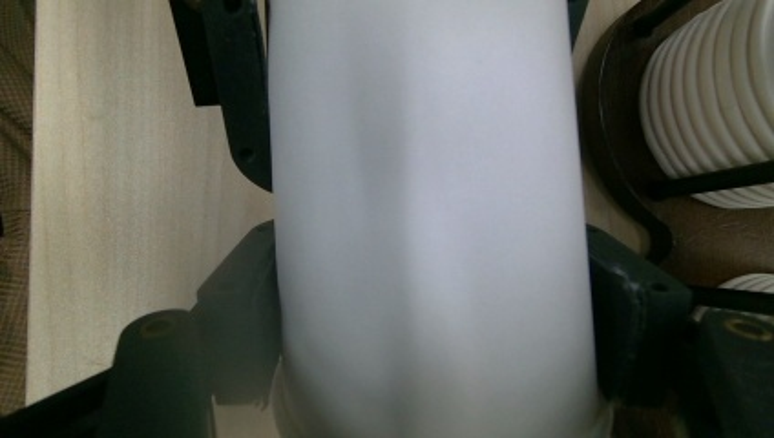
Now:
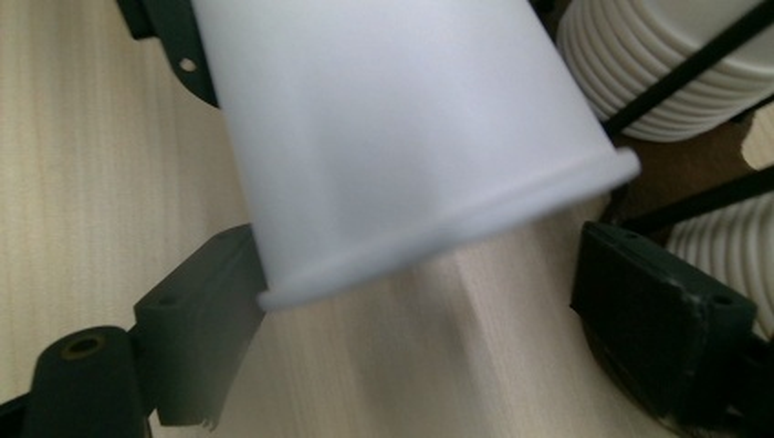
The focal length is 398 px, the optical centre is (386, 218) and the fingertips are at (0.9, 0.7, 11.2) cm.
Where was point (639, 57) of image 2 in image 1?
[737, 135]
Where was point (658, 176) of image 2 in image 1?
[705, 241]
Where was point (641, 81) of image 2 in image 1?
[728, 155]
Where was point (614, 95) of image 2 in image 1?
[692, 159]
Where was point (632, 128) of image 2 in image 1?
[698, 191]
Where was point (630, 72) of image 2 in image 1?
[721, 144]
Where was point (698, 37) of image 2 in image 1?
out of view
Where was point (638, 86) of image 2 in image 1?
[722, 159]
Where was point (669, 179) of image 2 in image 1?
[714, 247]
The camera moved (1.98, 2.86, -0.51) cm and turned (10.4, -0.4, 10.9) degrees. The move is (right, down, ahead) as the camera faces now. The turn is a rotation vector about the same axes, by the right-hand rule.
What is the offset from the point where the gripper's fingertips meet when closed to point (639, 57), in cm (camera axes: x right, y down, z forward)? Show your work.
Same point in image 1: (737, 135)
Lens distortion: small
Without the rotation = (737, 135) rotated by (-10.4, 0.4, -10.9) degrees = (715, 145)
Shift in y = 145 - 57 = 88 px
Pixels from centre = 145 - 218 = -73 px
Depth = (focal length * move down - pixels from centre * move ahead) / shift = (398 * 2.86 - (-73) * (-0.51)) / 88 = (1138.28 - 37.23) / 88 = 1101.05 / 88 = 12.5 cm
Right of the camera = (x - centre x) * depth / focal length = (639 - 386) * 12.5 / 398 = 7.9 cm
Down from the camera = (y - centre y) * depth / focal length = (57 - 218) * 12.5 / 398 = -5.1 cm
From the fingertips = (right, down, depth) - fingertips = (7.9, -5.1, 12.5) - (0.9, 0.7, 11.2) = (7.0, -5.8, 1.3) cm
Would closing now pinch that exact spot? no
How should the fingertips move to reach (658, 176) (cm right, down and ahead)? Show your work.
Same point in image 1: (705, 241)
Lens distortion: small
Without the rotation = (705, 241) rotated by (-10.4, 0.4, -10.9) degrees = (719, 252)
Shift in y = 252 - 176 = 76 px
Pixels from centre = 252 - 218 = 34 px
Depth = (focal length * move down - pixels from centre * move ahead) / shift = (398 * 2.86 - 34 * (-0.51)) / 76 = (1138.28 - (-17.34)) / 76 = 1155.62 / 76 = 15.2 cm
Right of the camera = (x - centre x) * depth / focal length = (658 - 386) * 15.2 / 398 = 10.4 cm
Down from the camera = (y - centre y) * depth / focal length = (176 - 218) * 15.2 / 398 = -1.6 cm
From the fingertips = (right, down, depth) - fingertips = (10.4, -1.6, 15.2) - (0.9, 0.7, 11.2) = (9.5, -2.3, 4.0) cm
Would closing now pinch that exact spot? no
